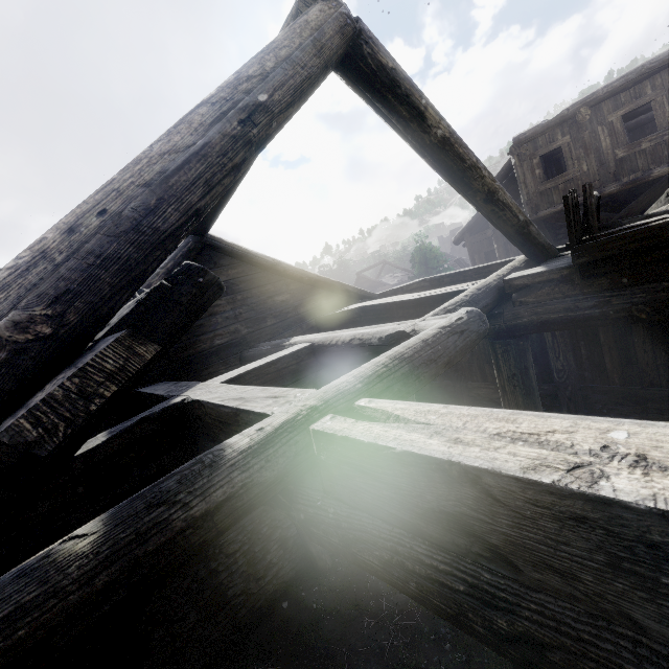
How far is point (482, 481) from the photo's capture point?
3.73 ft

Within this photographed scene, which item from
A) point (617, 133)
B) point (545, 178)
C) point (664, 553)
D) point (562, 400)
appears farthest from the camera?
point (545, 178)

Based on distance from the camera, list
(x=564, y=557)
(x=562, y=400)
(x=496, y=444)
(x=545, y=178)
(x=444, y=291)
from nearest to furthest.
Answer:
1. (x=564, y=557)
2. (x=496, y=444)
3. (x=444, y=291)
4. (x=562, y=400)
5. (x=545, y=178)

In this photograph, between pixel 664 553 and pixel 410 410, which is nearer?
pixel 664 553

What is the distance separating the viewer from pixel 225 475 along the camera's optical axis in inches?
65.7

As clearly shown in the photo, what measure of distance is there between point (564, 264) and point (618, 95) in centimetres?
1103

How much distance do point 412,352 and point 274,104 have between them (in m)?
2.02

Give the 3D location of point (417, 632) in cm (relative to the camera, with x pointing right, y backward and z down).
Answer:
(143, -577, 515)

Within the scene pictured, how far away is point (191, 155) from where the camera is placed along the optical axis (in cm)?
178

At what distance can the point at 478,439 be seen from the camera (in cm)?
127

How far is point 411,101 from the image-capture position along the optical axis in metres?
3.46

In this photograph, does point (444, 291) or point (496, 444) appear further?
point (444, 291)

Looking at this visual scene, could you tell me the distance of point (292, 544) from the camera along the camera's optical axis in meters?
7.57

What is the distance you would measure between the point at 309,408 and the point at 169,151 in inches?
63.7

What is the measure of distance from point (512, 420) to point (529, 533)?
1.32ft

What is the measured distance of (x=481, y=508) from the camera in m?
1.17

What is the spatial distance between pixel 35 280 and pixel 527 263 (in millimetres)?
6502

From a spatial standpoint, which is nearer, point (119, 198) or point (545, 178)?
point (119, 198)

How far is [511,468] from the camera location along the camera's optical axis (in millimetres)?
1076

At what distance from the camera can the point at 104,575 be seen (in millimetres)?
1284

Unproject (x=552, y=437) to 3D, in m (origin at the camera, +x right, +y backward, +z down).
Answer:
(0.75, -1.15, 0.35)

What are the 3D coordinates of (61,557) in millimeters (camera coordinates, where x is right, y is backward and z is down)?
(-1045, -1279, 854)

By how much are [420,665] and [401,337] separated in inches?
219
